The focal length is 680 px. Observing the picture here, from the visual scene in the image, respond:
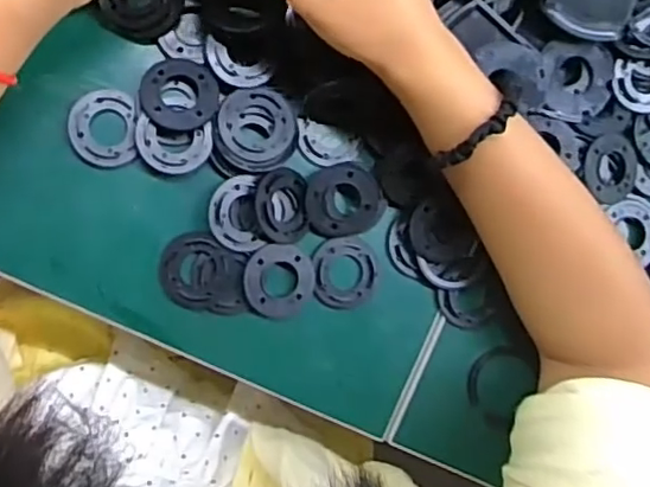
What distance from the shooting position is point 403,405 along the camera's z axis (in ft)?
1.453

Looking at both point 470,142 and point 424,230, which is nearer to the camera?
point 470,142

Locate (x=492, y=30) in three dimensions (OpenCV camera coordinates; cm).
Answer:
(9.7, -12.5, 40.8)

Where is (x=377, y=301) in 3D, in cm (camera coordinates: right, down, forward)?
(3.2, 3.6, 43.3)

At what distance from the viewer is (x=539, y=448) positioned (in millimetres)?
379

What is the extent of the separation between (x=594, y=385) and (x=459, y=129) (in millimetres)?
159

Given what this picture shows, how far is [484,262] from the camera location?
1.457ft

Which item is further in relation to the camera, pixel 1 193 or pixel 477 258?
pixel 477 258

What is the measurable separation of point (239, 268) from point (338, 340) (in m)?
0.079

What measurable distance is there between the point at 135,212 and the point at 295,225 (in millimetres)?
96

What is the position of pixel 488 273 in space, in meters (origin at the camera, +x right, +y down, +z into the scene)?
(0.102, 0.018, 0.445)

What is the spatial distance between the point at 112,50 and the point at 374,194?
0.582 feet

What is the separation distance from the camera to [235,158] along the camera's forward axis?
0.390 meters

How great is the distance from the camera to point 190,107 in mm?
387

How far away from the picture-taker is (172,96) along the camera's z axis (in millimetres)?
388

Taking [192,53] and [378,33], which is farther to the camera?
[192,53]

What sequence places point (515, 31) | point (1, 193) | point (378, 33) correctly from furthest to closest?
point (515, 31) → point (1, 193) → point (378, 33)

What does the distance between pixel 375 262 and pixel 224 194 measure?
0.104m

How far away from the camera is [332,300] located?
424 millimetres

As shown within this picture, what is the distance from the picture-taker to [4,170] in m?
0.370

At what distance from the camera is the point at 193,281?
0.399 metres

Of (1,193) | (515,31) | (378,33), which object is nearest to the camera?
(378,33)

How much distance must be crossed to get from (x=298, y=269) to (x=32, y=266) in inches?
6.12
